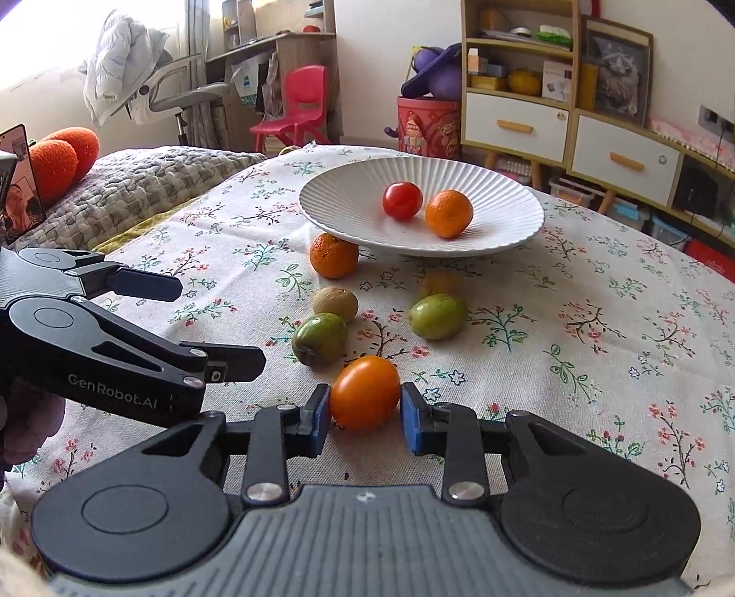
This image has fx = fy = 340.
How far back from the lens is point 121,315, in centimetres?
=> 22.5 centimetres
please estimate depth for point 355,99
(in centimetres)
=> 149.2 centimetres
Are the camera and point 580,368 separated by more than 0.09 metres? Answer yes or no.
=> Yes
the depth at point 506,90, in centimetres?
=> 95.5 centimetres
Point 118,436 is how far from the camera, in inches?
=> 5.9 inches
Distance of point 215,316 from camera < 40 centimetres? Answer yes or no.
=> Yes
